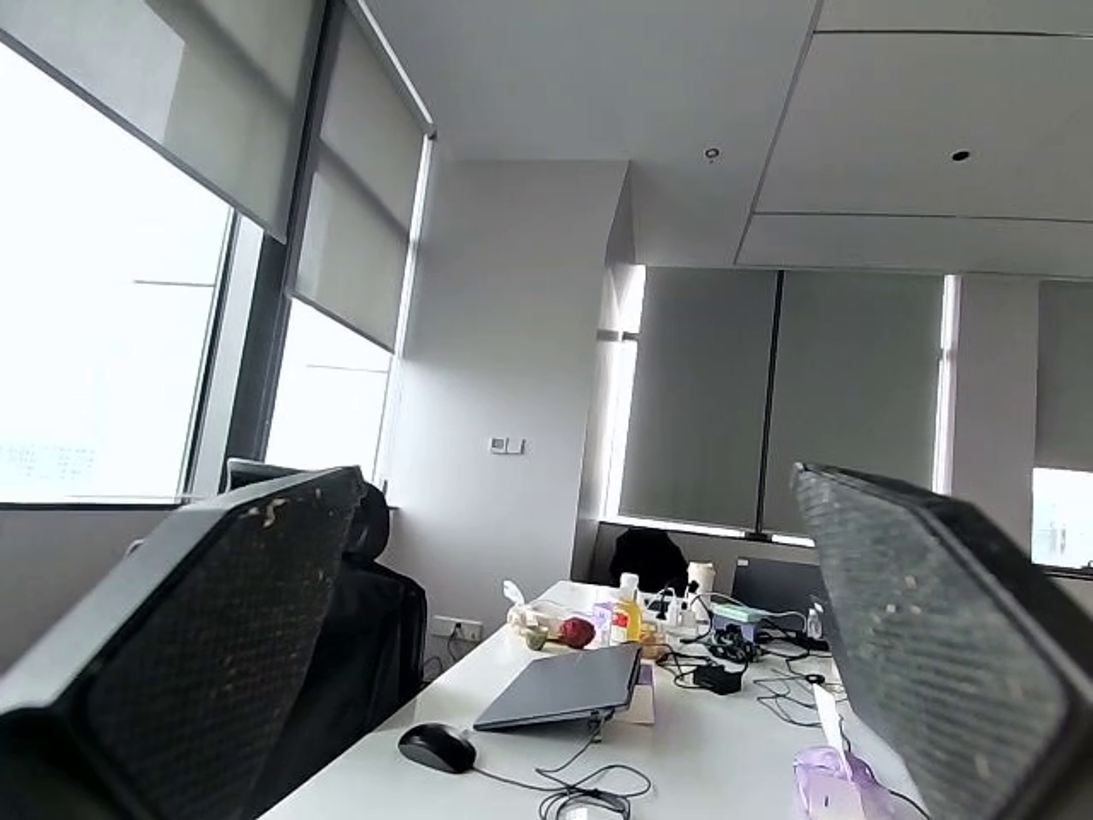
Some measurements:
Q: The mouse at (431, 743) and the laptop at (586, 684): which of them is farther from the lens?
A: the laptop
